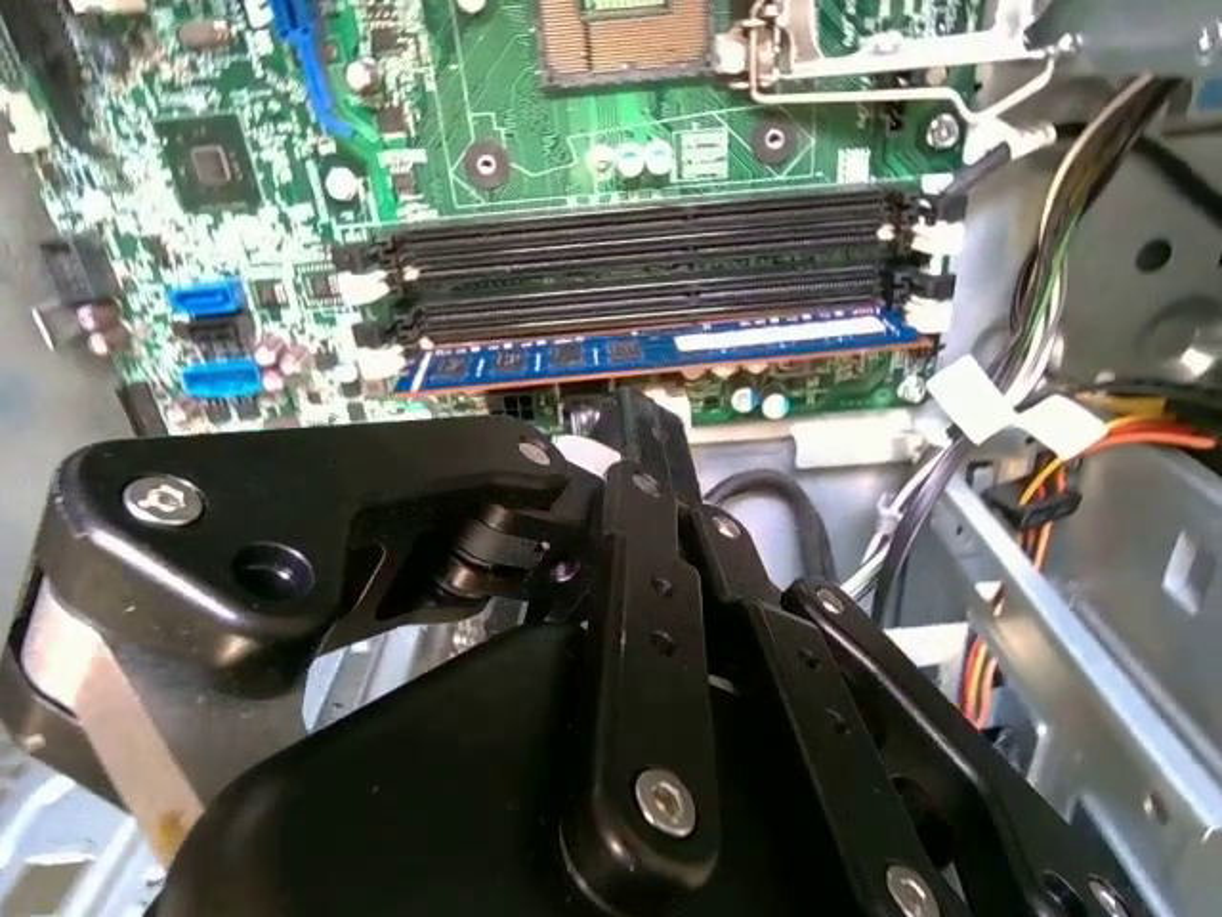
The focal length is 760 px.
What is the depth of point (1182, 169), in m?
0.206
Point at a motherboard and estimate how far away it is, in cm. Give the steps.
Pixel: (333, 211)
Edges: (52, 216), (961, 216)
Span in the image = 961 - 52 = 909 px
True span ≈ 23.6 cm
Depth = focal length * true span / span in the image = 760 * 23.6 / 909 = 19.7 cm
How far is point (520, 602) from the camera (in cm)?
11.0
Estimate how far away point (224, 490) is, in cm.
7.3
